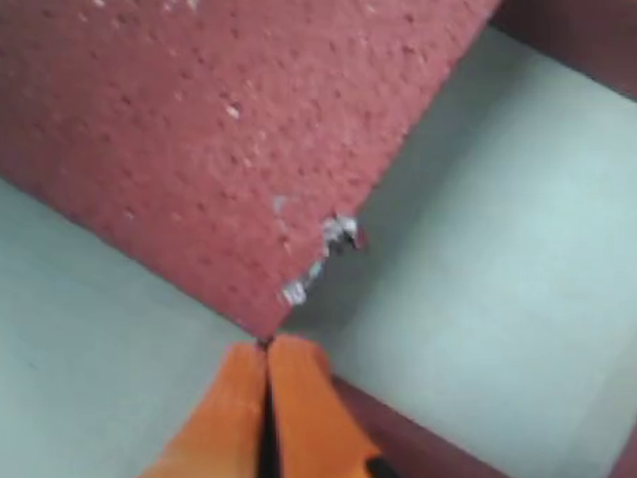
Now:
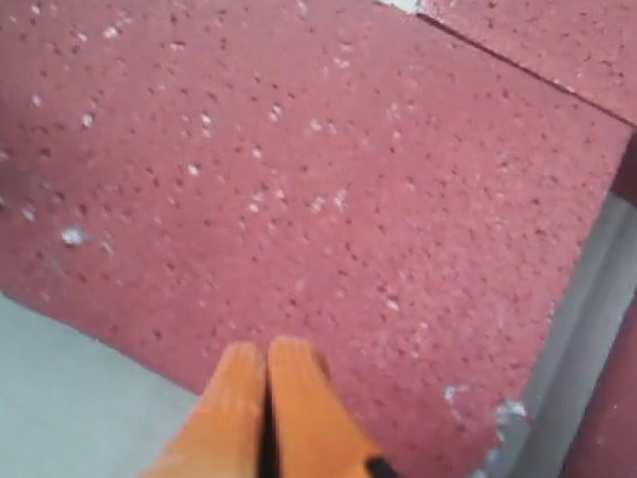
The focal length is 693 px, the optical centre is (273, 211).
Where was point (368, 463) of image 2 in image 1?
on the gripper
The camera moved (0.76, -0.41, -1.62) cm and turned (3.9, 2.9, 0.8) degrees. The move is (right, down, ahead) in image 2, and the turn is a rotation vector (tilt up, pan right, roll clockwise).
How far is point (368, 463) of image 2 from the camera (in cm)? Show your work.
Same point in image 1: it moves with the camera, so can't triangulate
Estimated depth ≈ 8.1 cm
